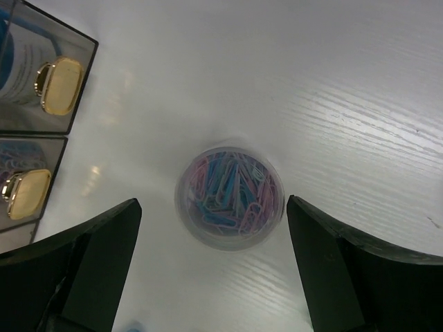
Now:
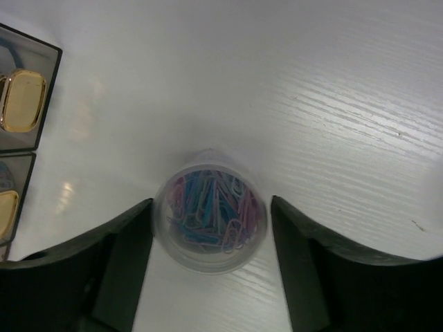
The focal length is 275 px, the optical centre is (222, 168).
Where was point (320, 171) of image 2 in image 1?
[336, 165]
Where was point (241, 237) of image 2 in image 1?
[259, 222]
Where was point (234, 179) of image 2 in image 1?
[255, 164]
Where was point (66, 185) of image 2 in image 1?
[94, 168]
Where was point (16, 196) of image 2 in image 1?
[48, 175]
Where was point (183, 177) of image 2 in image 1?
[207, 158]
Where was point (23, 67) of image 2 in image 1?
[64, 55]
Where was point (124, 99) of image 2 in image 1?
[152, 90]
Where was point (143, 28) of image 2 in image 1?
[174, 23]
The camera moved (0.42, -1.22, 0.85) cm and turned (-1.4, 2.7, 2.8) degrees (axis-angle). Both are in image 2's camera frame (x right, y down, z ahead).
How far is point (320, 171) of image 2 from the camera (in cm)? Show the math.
Match in image 1: (336, 165)
Lens distortion: small
Corrected for the turn = (336, 165) rotated by (1.4, -2.7, -2.8) degrees = (321, 153)
Parallax in y = 153 - 171 = -18 px
Pixels from centre = 153 - 168 = -15 px
Depth = (focal length * move down - pixels from centre * move ahead) / parallax = (275 * (-1.22) - (-15) * 0.85) / (-18) = (-335.5 - (-12.75)) / (-18) = -322.75 / (-18) = 17.9 cm
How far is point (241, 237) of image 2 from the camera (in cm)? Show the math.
Match in image 1: (259, 222)
Lens distortion: small
Corrected for the turn = (259, 222) rotated by (1.4, -2.7, -2.8) degrees = (248, 213)
Parallax in y = 213 - 237 = -24 px
Pixels from centre = 213 - 168 = 45 px
Depth = (focal length * move down - pixels from centre * move ahead) / parallax = (275 * (-1.22) - 45 * 0.85) / (-24) = (-335.5 - 38.25) / (-24) = -373.75 / (-24) = 15.6 cm
